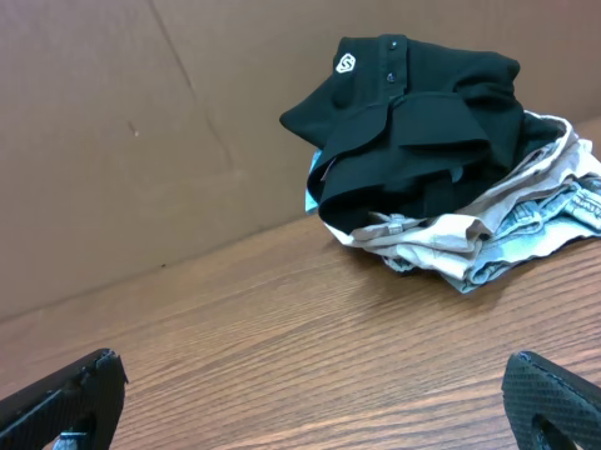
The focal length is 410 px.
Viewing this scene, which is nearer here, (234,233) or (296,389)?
(296,389)

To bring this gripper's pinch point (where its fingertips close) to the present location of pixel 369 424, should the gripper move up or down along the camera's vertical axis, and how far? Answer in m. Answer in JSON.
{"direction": "down", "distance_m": 0.107}

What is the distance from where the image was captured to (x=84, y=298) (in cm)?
70.8

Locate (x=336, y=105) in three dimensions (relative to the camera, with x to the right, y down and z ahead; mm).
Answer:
(40, -133, 451)

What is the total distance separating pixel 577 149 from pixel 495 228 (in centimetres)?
11.3

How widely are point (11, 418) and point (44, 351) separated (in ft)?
2.058

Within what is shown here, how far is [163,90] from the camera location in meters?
0.541

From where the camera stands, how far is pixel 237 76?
0.536 metres

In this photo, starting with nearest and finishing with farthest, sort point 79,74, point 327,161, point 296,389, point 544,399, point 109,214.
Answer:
point 544,399 → point 296,389 → point 327,161 → point 79,74 → point 109,214

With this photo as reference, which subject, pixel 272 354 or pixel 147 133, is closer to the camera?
pixel 272 354

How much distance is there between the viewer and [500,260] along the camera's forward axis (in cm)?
35.3

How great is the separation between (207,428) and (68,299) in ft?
1.650

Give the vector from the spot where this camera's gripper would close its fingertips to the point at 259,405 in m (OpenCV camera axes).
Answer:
(-0.037, 0.117, 0.246)

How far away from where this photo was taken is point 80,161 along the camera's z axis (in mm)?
588

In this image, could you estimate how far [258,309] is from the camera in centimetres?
46.9

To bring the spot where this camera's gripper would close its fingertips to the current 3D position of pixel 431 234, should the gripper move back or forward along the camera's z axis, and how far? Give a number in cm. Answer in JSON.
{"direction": "forward", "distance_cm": 24.3}

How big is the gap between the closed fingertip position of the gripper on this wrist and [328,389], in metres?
0.255

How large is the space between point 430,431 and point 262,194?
0.431m

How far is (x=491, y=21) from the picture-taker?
516mm

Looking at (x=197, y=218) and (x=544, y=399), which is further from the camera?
(x=197, y=218)

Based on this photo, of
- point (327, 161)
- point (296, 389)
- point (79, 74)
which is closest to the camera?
point (296, 389)

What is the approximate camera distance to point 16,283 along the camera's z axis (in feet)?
2.293

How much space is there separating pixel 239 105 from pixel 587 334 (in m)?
0.465

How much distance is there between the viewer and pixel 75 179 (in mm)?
602

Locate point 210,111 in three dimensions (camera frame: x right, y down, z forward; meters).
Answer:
(-0.122, -0.155, 0.559)

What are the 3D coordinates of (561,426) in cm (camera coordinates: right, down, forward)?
(4.8, 3.7, 7.3)

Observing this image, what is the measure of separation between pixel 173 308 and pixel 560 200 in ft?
1.546
